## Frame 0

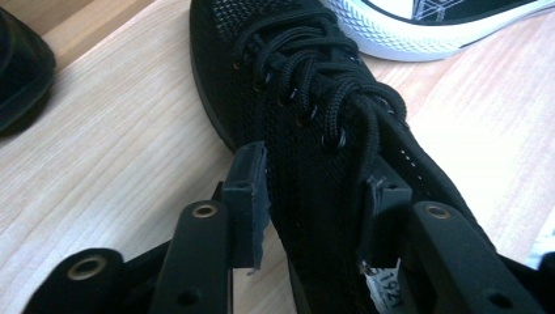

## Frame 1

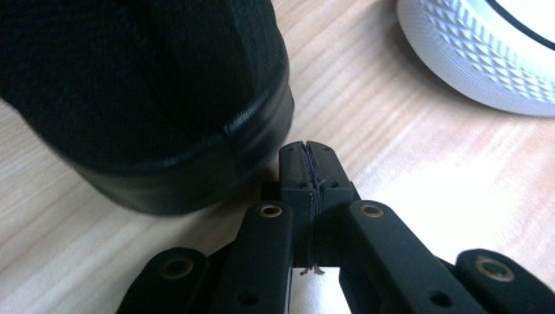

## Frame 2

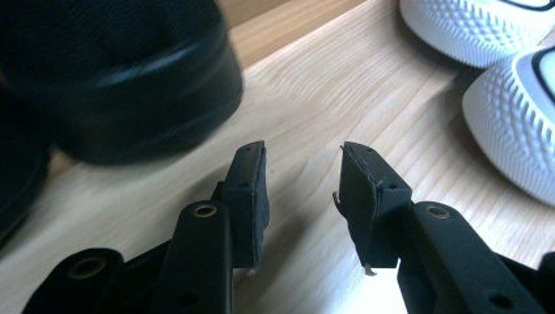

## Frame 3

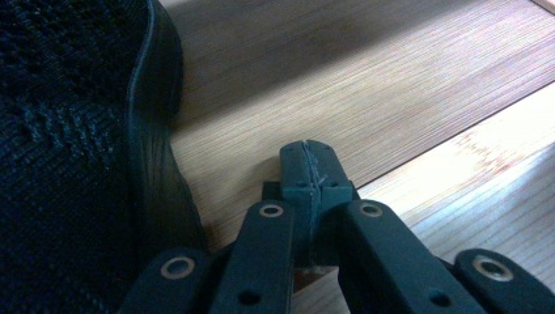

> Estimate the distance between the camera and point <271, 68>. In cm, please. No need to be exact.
14 cm.
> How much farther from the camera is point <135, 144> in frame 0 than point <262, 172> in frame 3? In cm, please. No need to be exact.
7 cm.
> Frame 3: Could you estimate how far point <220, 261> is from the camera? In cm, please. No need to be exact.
6 cm.
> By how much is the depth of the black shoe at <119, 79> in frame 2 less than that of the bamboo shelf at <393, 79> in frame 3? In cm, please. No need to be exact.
5 cm.
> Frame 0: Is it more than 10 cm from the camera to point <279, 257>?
Yep.
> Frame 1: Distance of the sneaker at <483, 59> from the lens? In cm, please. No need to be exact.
11 cm.
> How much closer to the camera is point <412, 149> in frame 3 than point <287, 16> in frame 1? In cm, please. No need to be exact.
3 cm.
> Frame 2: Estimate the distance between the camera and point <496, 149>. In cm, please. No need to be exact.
13 cm.
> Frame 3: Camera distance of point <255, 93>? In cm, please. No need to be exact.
14 cm.
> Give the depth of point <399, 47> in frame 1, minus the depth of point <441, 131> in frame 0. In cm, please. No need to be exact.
-6 cm.
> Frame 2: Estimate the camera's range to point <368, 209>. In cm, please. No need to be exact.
8 cm.
